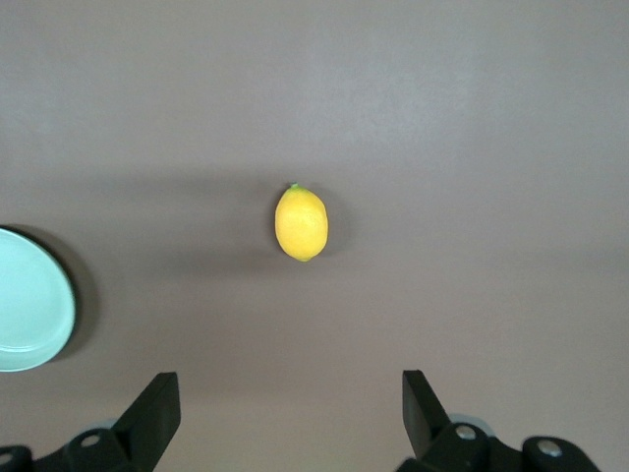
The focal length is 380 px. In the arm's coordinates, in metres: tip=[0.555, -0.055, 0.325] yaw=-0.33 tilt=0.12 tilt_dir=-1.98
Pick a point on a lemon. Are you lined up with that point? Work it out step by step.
Lemon: at (300, 222)
Spot straight below the gripper: (306, 234)
Error right in the picture ≈ -0.007 m
Error up in the picture ≈ 0.014 m
Picture right, in the arm's axes = (cos(yaw), sin(yaw)) = (cos(-0.33), sin(-0.33)) = (0.946, -0.324)
Picture up, in the arm's axes = (-sin(yaw), cos(yaw)) = (0.324, 0.946)
Move = error right × picture right + error up × picture up = -0.007 × (0.946, -0.324) + 0.014 × (0.324, 0.946) = (-0.002, 0.016) m
New position = tip + move = (0.555, -0.055) + (-0.002, 0.016) = (0.553, -0.039) m
Distance to move = √((-0.002)² + 0.016²) = 0.016 m
Lined up (within 0.02 m)? 0.016 < 0.02, so yes
